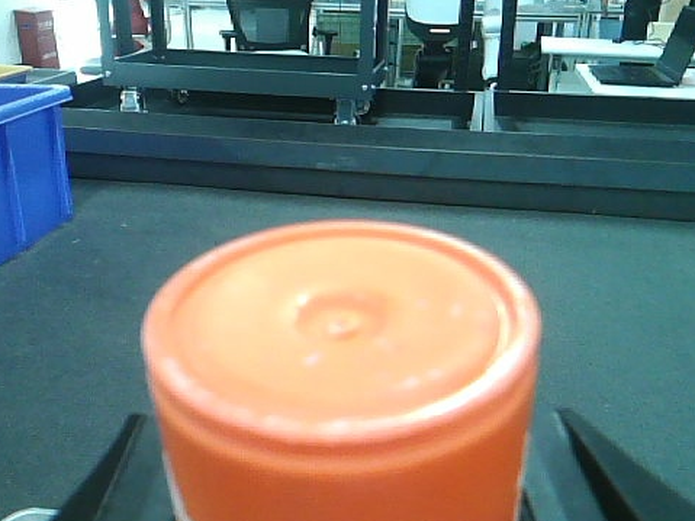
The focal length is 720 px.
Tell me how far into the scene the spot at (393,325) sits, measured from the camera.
8.1 centimeters.
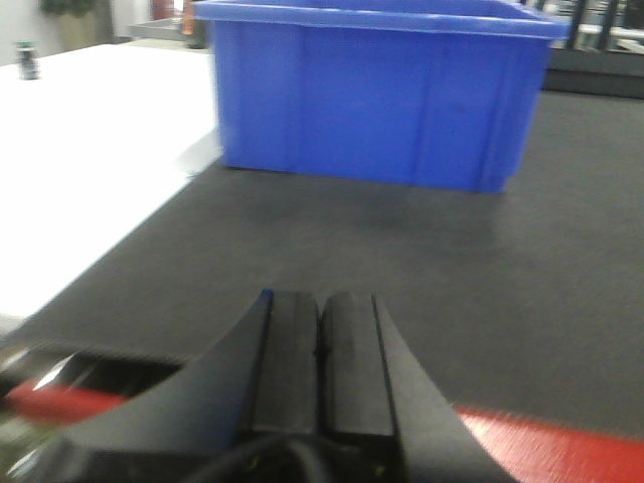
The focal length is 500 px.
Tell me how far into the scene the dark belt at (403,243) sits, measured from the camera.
42.8 centimeters.
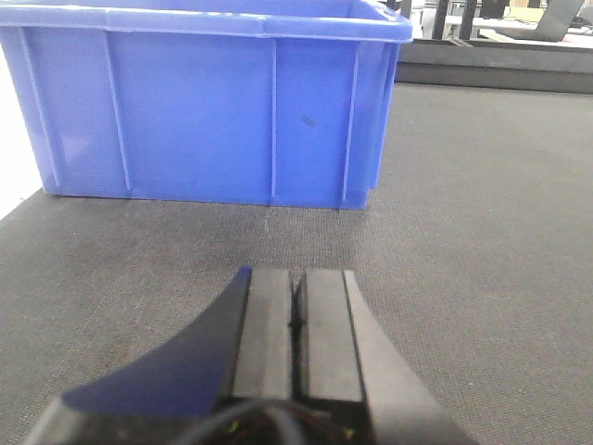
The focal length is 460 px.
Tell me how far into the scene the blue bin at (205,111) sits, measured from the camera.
39.1 centimeters.
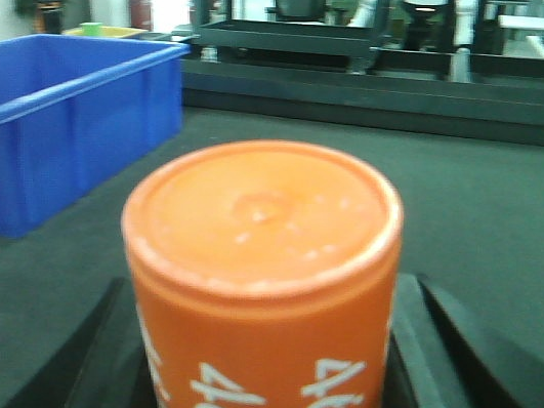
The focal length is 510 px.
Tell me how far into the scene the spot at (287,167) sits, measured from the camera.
8.6 centimeters.
